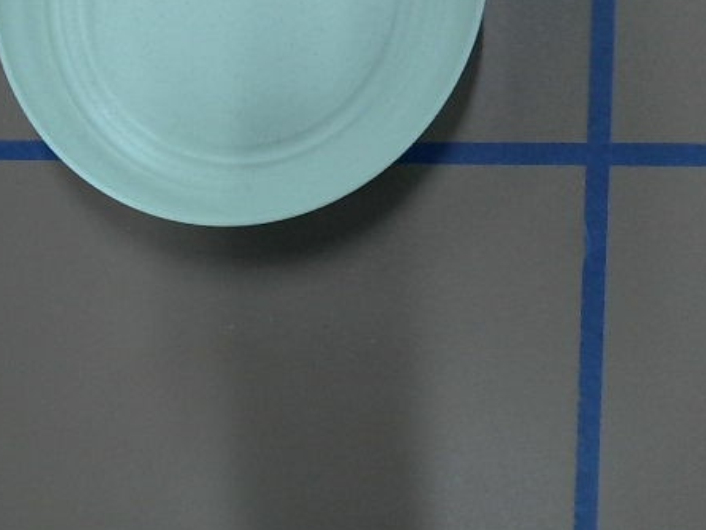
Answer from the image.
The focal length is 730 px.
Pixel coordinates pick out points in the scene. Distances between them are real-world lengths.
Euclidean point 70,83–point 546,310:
9.8 inches
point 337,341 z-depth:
13.8 inches
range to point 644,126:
13.1 inches
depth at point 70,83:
13.7 inches
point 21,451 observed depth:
14.6 inches
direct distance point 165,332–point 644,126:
9.6 inches
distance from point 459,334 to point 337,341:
2.3 inches
